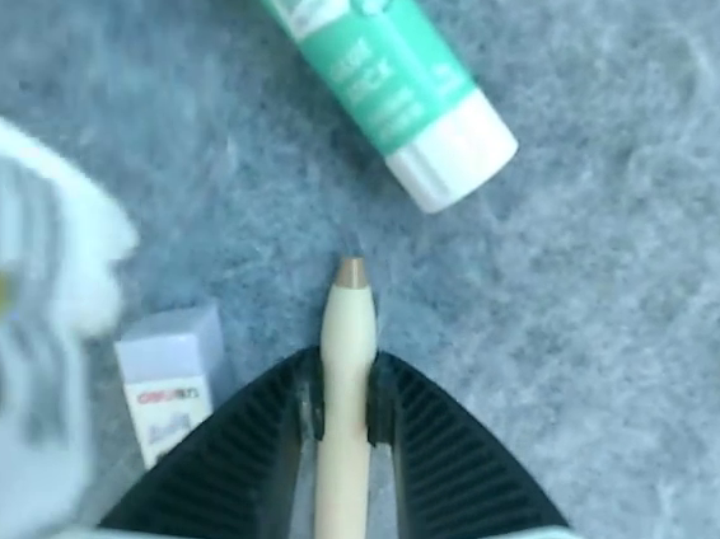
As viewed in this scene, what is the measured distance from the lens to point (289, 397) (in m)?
0.107

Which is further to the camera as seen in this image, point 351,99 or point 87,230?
point 87,230

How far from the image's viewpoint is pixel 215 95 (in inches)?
4.25

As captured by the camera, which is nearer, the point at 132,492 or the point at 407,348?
the point at 132,492

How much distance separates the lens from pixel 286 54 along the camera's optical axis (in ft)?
0.346

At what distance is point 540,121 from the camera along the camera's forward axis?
0.348ft

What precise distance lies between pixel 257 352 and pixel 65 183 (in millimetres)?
50

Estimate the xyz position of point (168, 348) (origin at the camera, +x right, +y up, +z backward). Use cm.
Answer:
(-3.6, -1.5, -10.9)

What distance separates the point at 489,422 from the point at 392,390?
0.029 meters

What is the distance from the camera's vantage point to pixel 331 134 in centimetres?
10.9

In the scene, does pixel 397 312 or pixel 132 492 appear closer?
pixel 132 492

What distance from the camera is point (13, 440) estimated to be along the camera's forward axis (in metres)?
0.130

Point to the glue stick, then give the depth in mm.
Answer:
(370,64), 89 mm

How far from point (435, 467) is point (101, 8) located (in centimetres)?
9.9

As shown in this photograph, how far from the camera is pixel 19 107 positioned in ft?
0.358

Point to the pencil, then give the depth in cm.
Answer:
(346, 304), 11.4 cm

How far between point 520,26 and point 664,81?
0.094 feet

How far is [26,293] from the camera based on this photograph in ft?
0.393

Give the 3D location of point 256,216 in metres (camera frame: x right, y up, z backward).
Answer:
(-0.021, 0.010, -0.114)
